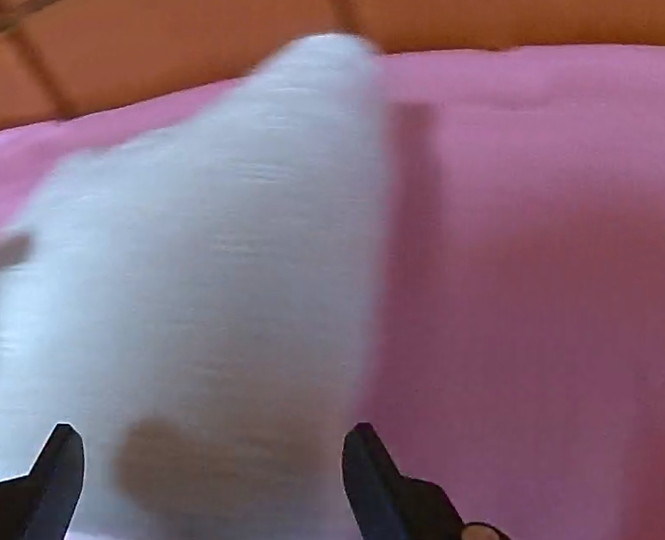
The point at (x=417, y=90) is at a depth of 42.1 centimeters.
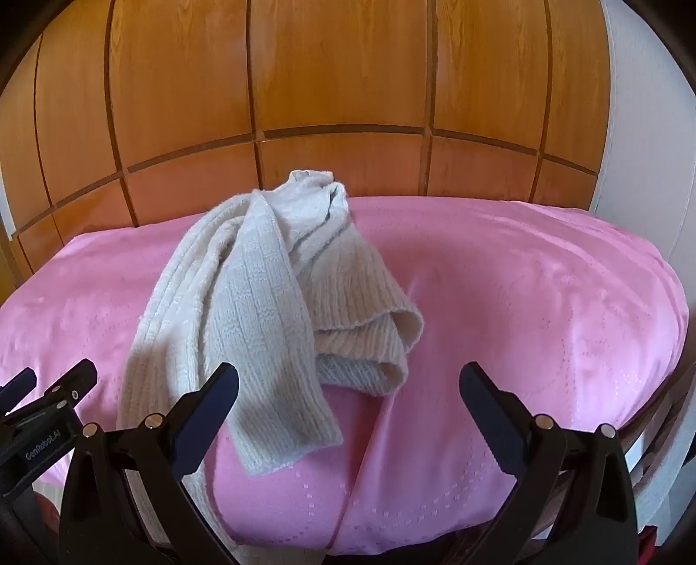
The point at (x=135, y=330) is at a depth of 27.4 centimeters.
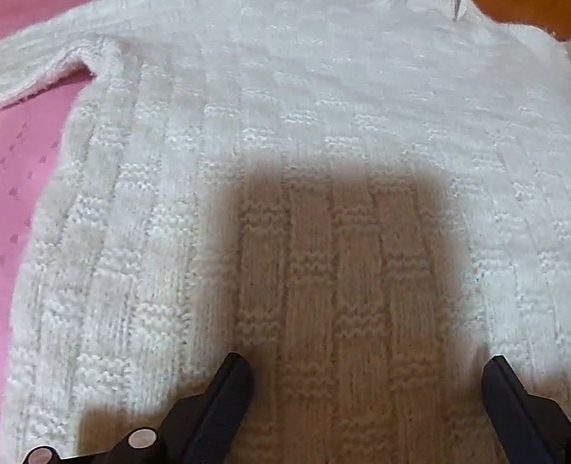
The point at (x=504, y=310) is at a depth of 12.3 centimeters.
